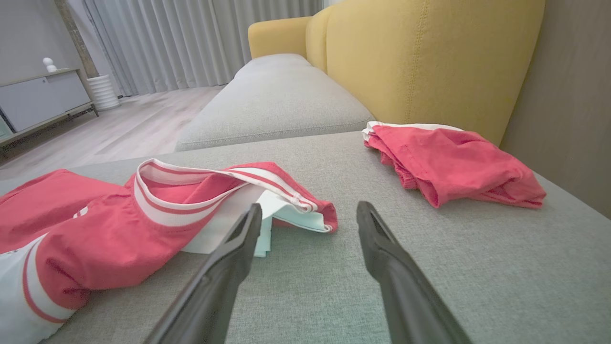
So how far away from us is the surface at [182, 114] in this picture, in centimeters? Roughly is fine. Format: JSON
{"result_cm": 218}

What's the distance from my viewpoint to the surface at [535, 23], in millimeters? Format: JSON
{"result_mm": 457}

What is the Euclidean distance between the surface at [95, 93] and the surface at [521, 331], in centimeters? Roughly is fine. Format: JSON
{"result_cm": 369}

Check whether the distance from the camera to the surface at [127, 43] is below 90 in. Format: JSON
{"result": false}

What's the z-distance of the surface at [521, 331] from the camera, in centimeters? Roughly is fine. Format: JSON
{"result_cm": 14}

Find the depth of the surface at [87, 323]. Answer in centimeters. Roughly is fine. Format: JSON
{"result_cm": 16}

